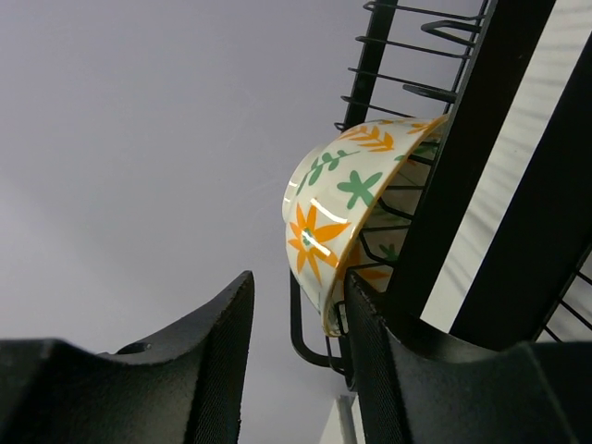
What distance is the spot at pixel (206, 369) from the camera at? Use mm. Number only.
74
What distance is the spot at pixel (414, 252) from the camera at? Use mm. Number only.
147
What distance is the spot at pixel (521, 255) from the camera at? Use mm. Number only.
175
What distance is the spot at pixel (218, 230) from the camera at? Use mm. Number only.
478
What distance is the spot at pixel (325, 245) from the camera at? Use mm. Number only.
131
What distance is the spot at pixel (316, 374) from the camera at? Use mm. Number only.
600
